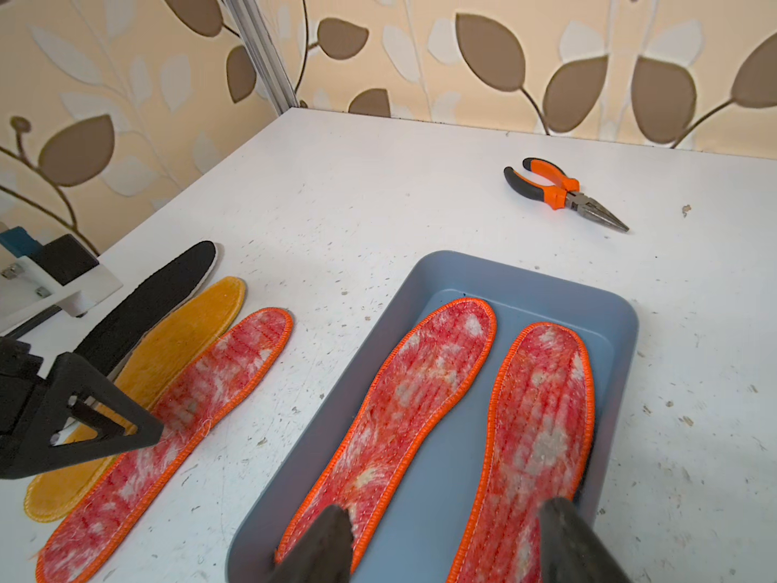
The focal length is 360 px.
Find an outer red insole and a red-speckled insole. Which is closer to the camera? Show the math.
Outer red insole: at (227, 371), depth ≈ 33.7 cm
Red-speckled insole: at (426, 377), depth ≈ 29.5 cm
Compare the depths: 29.5 < 33.7
Closer: red-speckled insole
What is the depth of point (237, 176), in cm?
57.6
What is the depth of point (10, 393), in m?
0.212
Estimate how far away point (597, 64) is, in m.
0.441
